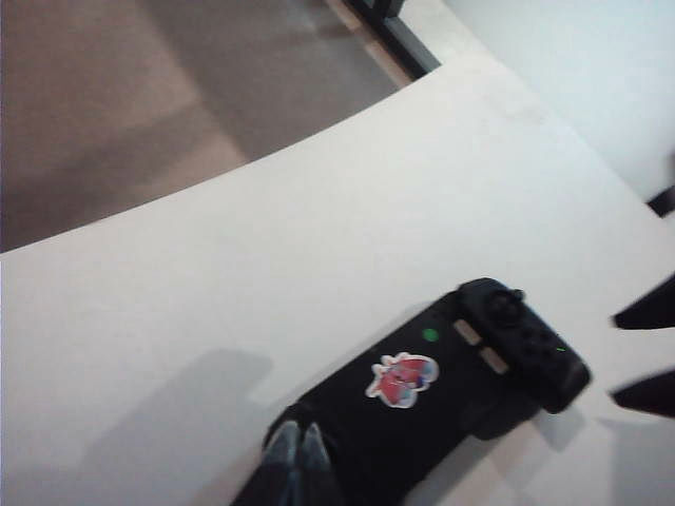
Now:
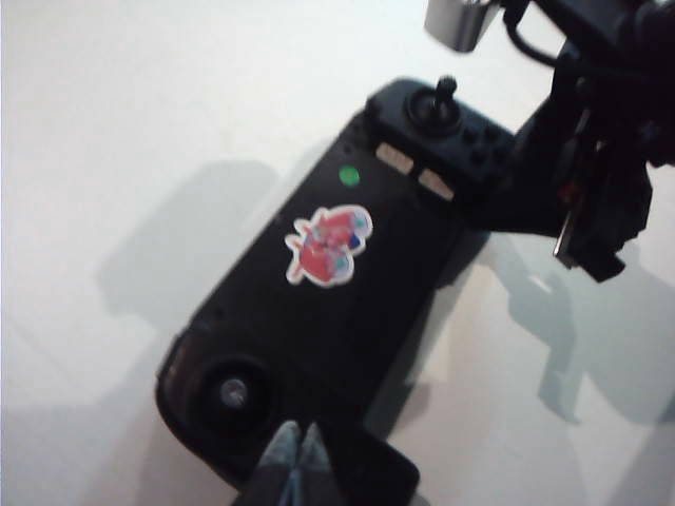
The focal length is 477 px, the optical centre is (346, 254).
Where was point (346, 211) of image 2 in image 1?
[421, 359]
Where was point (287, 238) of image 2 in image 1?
[374, 366]
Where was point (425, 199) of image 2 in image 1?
[482, 368]
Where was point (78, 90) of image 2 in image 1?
[277, 234]
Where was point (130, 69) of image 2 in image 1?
[311, 227]
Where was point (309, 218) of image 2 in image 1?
[394, 356]
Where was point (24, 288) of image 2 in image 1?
[210, 347]
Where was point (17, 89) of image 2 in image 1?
[244, 225]
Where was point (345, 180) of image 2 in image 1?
[426, 337]
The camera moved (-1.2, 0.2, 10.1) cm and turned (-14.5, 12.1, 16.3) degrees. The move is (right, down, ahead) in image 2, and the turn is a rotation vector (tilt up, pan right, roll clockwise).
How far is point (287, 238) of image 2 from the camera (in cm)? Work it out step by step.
In image 1: (374, 366)
Lens distortion: small
Without the rotation = (374, 366) rotated by (14.5, -12.1, -16.3) degrees = (287, 247)
Parallax in y = 247 − 238 = 9 px, too small to triangulate
Depth ≈ 21.0 cm
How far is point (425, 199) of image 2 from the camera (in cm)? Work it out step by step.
In image 1: (482, 368)
Lens distortion: small
Without the rotation = (482, 368) rotated by (14.5, -12.1, -16.3) degrees = (385, 218)
Parallax in x = 385 − 425 = -40 px
Pixels from centre = 385 − 346 = 39 px
Depth = (focal length × move right − pixels from centre × move ahead) ÷ parallax = (477 × (-1.2) − 39 × 10.1) ÷ (-40) = (-572.4 − 393.9) ÷ (-40) = -966.3 ÷ (-40) = 24.2 cm
